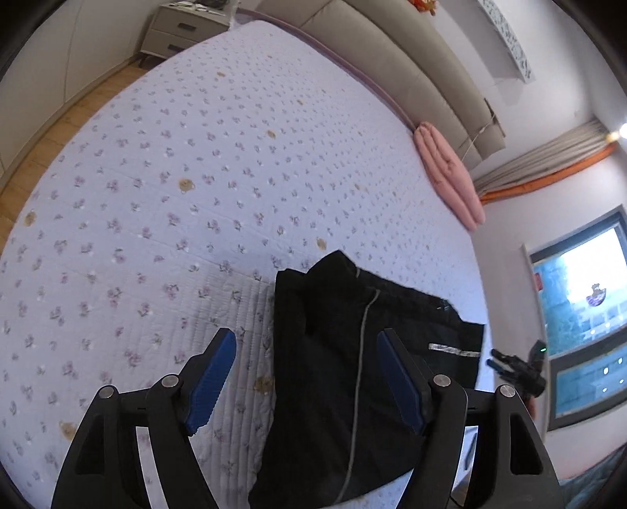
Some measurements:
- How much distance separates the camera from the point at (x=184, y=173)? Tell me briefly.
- I'd say 27.3 centimetres.
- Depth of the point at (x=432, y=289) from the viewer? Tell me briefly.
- It's 64.1 centimetres away.
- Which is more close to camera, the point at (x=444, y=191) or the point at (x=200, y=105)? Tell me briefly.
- the point at (x=200, y=105)
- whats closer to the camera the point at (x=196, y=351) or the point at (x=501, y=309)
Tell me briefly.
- The point at (x=196, y=351), by the look of it.
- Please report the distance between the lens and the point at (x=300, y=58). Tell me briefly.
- Looks like 70.3 centimetres.
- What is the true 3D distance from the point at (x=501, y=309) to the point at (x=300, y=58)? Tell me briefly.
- Roughly 216.0 centimetres in a straight line.
